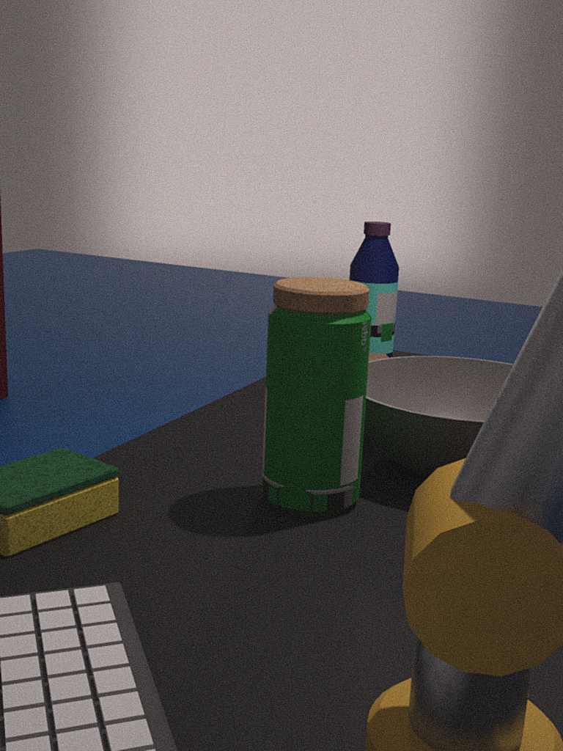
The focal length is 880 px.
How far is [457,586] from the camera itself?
28.9 centimetres

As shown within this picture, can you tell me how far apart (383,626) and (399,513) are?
152 millimetres

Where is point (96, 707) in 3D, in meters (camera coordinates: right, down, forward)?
(-0.077, 0.138, 0.368)

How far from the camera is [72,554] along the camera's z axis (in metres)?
0.531

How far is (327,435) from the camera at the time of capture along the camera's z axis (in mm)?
579

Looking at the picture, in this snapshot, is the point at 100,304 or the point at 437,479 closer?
the point at 437,479

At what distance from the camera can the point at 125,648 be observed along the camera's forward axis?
41.0 cm

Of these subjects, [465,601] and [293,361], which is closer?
[465,601]

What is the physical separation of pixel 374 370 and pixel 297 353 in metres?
0.201

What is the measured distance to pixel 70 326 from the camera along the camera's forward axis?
4.120 meters

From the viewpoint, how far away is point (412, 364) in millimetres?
777

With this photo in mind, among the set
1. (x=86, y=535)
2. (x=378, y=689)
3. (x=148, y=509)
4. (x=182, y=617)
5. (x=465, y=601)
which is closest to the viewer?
(x=465, y=601)

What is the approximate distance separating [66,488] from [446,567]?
1.048 feet

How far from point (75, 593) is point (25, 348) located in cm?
336.4

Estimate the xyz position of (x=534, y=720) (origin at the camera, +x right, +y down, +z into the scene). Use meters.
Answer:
(0.096, 0.132, 0.338)

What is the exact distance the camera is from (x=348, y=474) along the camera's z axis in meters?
0.595

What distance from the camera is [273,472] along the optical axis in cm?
59.8
